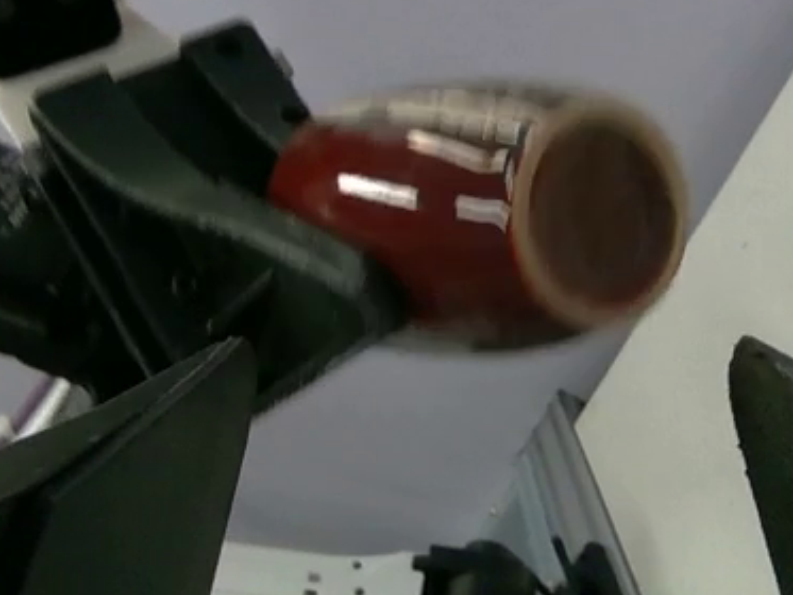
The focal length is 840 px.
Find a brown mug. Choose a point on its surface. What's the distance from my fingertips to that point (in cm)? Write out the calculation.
Where the fingertips would meet: pixel (487, 339), depth: about 14.9 cm
Brown mug: pixel (524, 205), depth: about 14.0 cm
Ahead = object depth - fingertip depth = 14.0 - 14.9 = -0.9 cm
Right of the fingertips: about 0.6 cm
Down from the fingertips: about -2.3 cm
Total distance = sqrt(ahead^2 + right^2 + down^2) = sqrt((-0.9)^2 + 0.6^2 + (-2.3)^2) = 2.5 cm
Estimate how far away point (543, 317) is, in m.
0.147
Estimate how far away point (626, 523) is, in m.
0.633
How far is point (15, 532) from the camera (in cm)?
7.6
